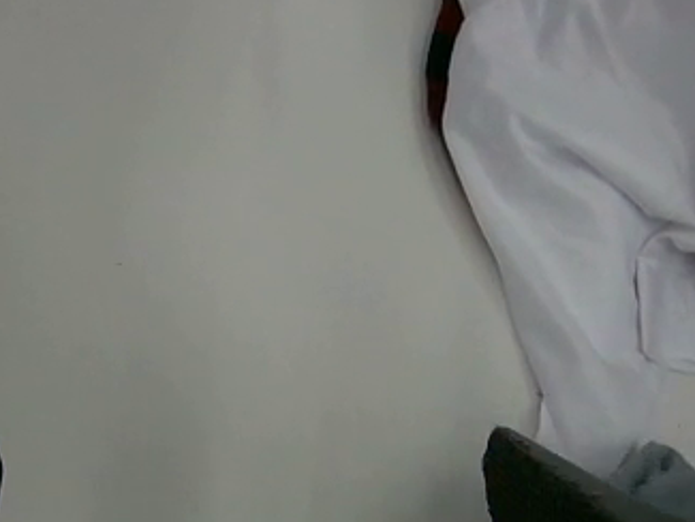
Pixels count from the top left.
Camera-to-spot at (26, 212) range? -> The spot at (26, 212) sits 41.1cm from the camera.
Estimate the camera's range to the spot at (336, 420). -> Judging by eye, the spot at (336, 420) is 44.2cm from the camera.
The spot at (45, 197) or the spot at (518, 298): which one is nearer the camera? -> Between the spot at (45, 197) and the spot at (518, 298), the one closer to the camera is the spot at (45, 197).
Please tell me the depth of the spot at (103, 93) as seen from the camera. -> The spot at (103, 93) appears at a camera distance of 45.7cm.
How far is the spot at (323, 129) from me, looking through this camera? -> Relative to the camera, the spot at (323, 129) sits at a depth of 51.6cm.
